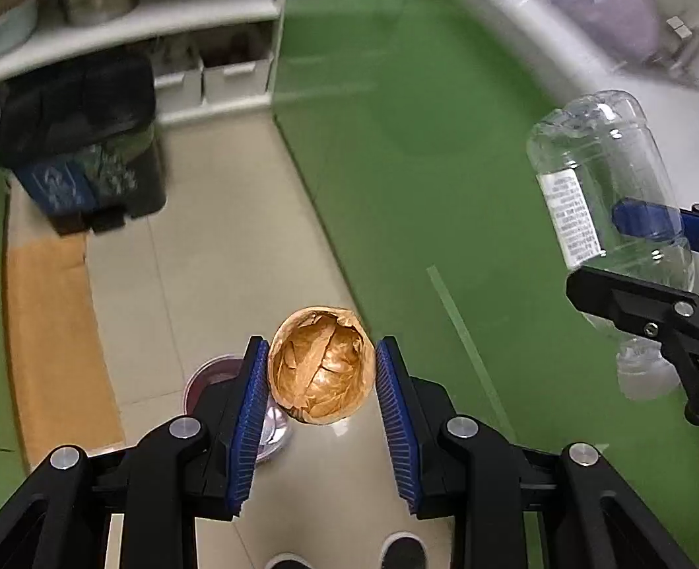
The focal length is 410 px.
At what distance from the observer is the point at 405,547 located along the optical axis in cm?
81.0

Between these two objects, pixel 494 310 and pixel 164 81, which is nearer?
pixel 494 310

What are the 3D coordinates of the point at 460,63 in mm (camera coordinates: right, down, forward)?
(138, -262, 423)

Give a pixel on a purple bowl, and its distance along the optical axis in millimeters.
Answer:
[603,8], 359 millimeters

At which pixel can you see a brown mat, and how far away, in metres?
(55,345), 0.819 metres

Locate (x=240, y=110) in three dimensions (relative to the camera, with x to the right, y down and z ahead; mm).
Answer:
(-342, -550, 1169)

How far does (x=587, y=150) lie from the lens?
16.1 centimetres

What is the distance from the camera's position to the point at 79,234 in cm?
95.0

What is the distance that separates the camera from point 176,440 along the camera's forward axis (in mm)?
69

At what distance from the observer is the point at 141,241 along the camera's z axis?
0.992m

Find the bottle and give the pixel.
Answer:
(610, 213)

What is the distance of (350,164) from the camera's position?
0.820 meters

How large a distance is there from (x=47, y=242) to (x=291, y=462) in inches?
35.01

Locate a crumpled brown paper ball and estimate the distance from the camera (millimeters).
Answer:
(323, 375), 116 millimeters

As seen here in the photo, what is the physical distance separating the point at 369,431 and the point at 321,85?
80.3 cm

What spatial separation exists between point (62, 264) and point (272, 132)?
2.545 feet

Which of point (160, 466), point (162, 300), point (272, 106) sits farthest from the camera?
point (272, 106)

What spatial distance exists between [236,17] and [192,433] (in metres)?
1.098

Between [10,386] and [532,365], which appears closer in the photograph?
[532,365]

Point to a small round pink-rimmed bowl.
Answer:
(204,377)

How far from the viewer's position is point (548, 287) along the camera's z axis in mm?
422

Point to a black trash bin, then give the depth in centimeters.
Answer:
(82,141), 67.4 centimeters

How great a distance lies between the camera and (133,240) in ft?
3.235
